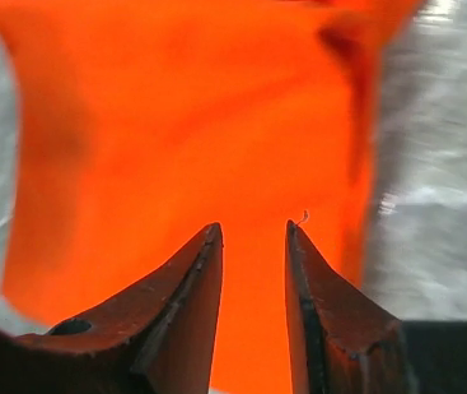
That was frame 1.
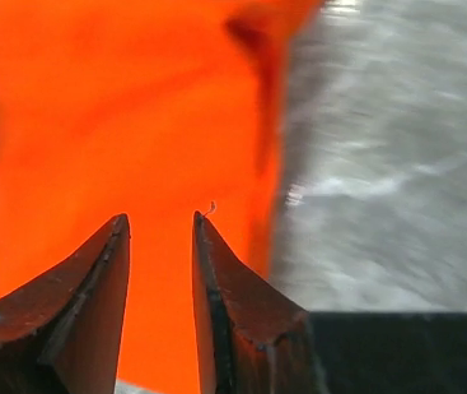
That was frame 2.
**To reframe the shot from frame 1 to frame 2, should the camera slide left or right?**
right

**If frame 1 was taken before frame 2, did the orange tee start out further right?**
yes

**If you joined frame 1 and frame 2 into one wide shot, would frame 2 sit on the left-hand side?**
no

